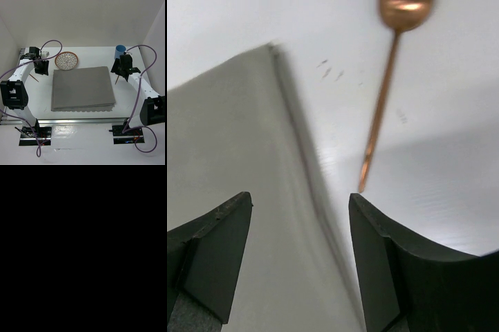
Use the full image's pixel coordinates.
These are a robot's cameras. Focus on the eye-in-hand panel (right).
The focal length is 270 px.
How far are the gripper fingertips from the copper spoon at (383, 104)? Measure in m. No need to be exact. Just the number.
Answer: 0.17
